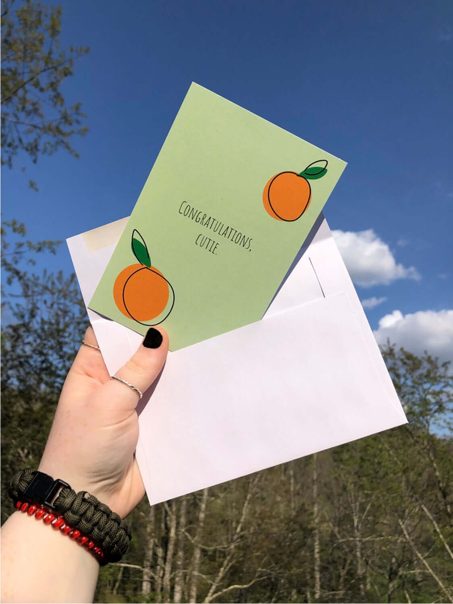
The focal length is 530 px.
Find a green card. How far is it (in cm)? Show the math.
Pixel: (214, 223)
Edges: (140, 331), (279, 129)
Apparent size = √((279 - 140)² + (331 - 129)²) = 245 px
Actual size ≈ 16.3 cm
Distance = focal length · actual size / apparent size = 530 · 16.3 / 245 = 35.3 cm
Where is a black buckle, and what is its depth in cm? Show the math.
Pixel: (43, 489)
Edges: (23, 494), (68, 484)
Apparent size = √((68 - 23)² + (494 - 484)²) = 46 px
Actual size ≈ 2.8 cm
Distance = focal length · actual size / apparent size = 530 · 2.8 / 46 = 32.3 cm
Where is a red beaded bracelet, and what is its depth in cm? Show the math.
Pixel: (60, 525)
Edges: (16, 501), (103, 554)
Apparent size = √((103 - 16)² + (554 - 501)²) = 102 px
Actual size ≈ 6.2 cm
Distance = focal length · actual size / apparent size = 530 · 6.2 / 102 = 32.2 cm
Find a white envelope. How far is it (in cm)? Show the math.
Pixel: (253, 376)
Edges: (111, 371), (384, 364)
Apparent size = √((384 - 111)² + (371 - 364)²) = 273 px
Actual size ≈ 18.3 cm
Distance = focal length · actual size / apparent size = 530 · 18.3 / 273 = 35.5 cm
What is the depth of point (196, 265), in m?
0.356
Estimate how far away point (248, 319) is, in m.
0.356
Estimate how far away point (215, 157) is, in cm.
34.5
